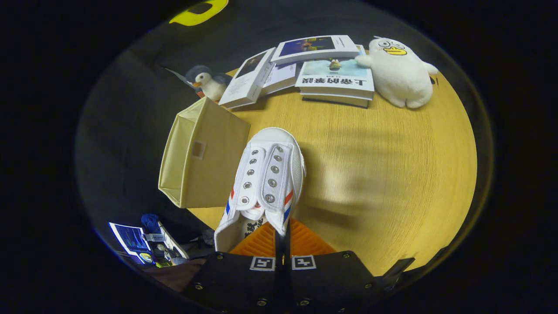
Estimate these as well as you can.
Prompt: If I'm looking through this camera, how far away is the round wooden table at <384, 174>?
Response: About 229 millimeters.

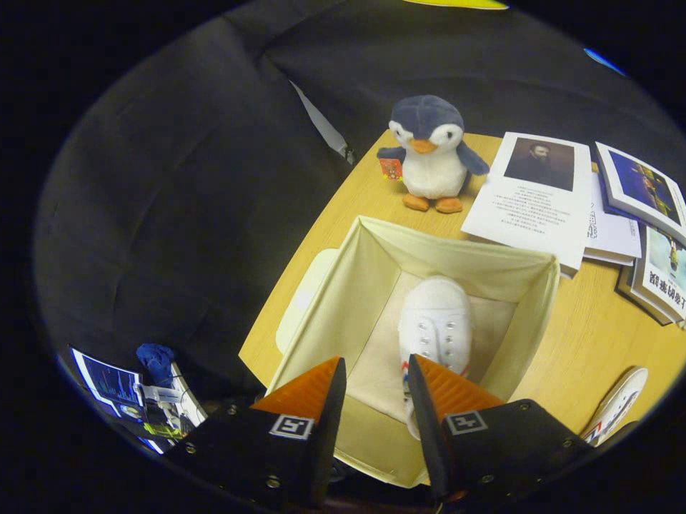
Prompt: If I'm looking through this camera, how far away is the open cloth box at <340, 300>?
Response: About 254 millimeters.

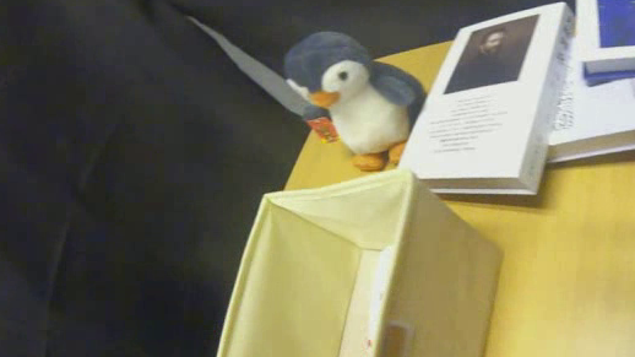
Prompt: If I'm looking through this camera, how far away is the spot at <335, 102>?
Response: About 480 millimeters.

